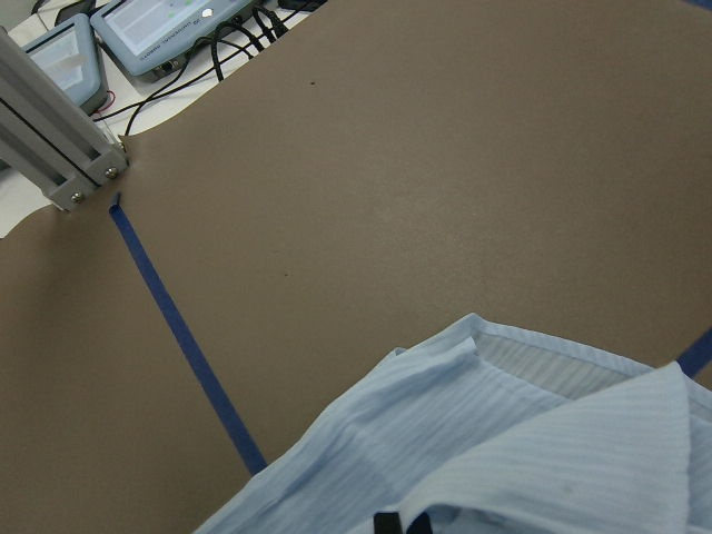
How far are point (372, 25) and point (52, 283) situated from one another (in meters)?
0.328

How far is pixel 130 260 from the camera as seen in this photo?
37.6 cm

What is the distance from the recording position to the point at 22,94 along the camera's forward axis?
1.138ft

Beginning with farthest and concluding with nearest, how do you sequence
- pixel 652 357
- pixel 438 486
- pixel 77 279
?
pixel 77 279 → pixel 652 357 → pixel 438 486

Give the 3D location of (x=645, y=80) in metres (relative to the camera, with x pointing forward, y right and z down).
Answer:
(0.320, 0.180, -0.115)

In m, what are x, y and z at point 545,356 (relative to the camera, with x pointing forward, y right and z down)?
(0.252, 0.092, 0.045)

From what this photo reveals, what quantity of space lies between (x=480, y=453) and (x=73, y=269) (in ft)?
1.065

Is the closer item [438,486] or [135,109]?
[438,486]

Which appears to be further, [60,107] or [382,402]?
[60,107]

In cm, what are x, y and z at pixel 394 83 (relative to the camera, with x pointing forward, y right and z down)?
(38.7, 2.8, -13.7)

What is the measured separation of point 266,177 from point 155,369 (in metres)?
0.154

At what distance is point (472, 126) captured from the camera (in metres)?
0.344

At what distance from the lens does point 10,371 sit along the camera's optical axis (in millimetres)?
357

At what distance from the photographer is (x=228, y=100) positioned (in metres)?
0.438

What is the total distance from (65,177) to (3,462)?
20.7cm

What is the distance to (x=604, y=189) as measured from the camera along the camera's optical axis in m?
0.291

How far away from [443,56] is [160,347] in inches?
11.37

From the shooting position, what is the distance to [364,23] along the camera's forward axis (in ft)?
1.428

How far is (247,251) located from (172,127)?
0.545 ft

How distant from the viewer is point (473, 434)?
244 millimetres

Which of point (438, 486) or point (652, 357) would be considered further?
point (652, 357)

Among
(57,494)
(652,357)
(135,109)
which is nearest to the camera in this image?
(652,357)

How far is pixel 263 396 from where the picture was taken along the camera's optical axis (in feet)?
0.951
